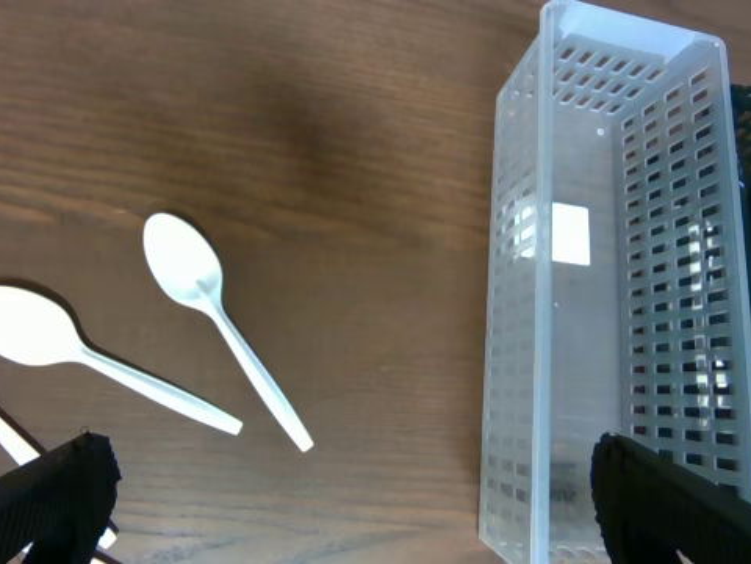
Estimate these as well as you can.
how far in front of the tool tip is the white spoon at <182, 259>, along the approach Approximately 0.22 metres
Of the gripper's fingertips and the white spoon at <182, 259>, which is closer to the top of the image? The white spoon at <182, 259>
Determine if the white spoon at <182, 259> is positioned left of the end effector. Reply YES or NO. YES
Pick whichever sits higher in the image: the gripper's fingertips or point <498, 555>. The gripper's fingertips
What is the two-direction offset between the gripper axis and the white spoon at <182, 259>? Left by 0.10 metres, down by 0.05 metres
